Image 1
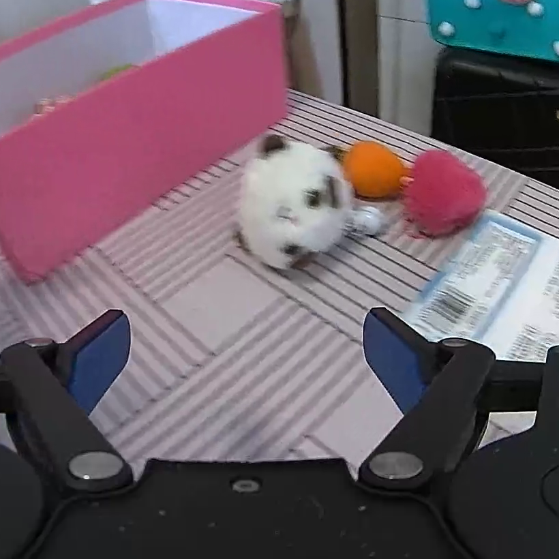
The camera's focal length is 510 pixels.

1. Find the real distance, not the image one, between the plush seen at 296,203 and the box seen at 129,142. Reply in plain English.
The 3D distance between the plush seen at 296,203 and the box seen at 129,142 comes to 135 mm.
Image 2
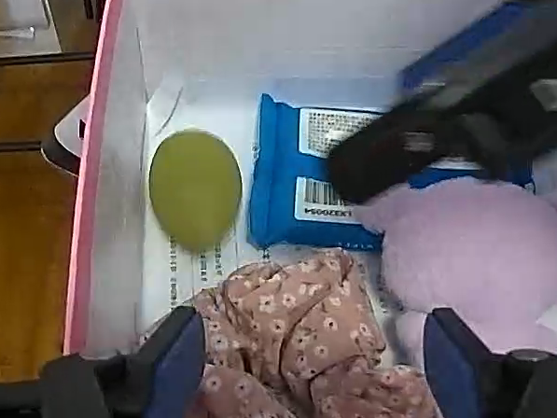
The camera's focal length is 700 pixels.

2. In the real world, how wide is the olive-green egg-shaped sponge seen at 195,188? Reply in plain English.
A grasp on the olive-green egg-shaped sponge seen at 195,188 requires a jaw opening of about 40 mm.
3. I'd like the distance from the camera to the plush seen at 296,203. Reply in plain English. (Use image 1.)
In camera coordinates, the plush seen at 296,203 has a depth of 284 mm.
